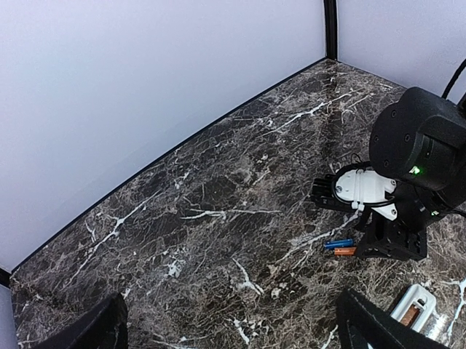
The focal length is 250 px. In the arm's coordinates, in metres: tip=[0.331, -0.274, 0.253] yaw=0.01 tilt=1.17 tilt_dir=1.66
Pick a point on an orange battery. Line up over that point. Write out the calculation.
Orange battery: pixel (340, 251)
Spot straight below the gripper: (269, 343)
Offset right in the picture ≈ 0.111 m
Offset up in the picture ≈ 0.112 m
Picture right, in the arm's axes = (cos(yaw), sin(yaw)) = (cos(0.01), sin(0.01)) = (1.000, 0.010)
Picture up, in the arm's axes = (-sin(yaw), cos(yaw)) = (-0.010, 1.000)
Move = offset right × picture right + offset up × picture up = 0.111 × (1.000, 0.010) + 0.112 × (-0.010, 1.000) = (0.110, 0.113) m
Target = tip + move = (0.331, -0.274) + (0.110, 0.113) = (0.441, -0.161) m
Distance to move = √(0.110² + 0.113²) = 0.158 m
Lined up to begin with (within 0.02 m)? 0.158 ≥ 0.02, so no
